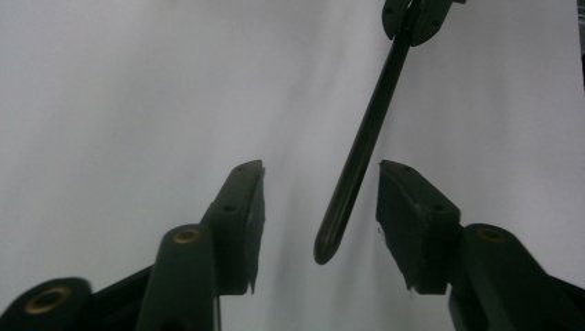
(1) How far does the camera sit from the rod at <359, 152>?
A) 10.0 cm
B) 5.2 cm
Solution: A
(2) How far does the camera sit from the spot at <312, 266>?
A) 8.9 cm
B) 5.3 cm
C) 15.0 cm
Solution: C
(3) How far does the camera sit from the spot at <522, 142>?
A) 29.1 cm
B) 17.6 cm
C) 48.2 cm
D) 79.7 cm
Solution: B
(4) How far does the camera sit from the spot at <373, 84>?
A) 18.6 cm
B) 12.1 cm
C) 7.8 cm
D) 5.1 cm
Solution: A
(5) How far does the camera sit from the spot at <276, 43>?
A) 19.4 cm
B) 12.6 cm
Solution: A
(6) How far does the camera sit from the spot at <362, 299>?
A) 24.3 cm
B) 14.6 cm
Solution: B
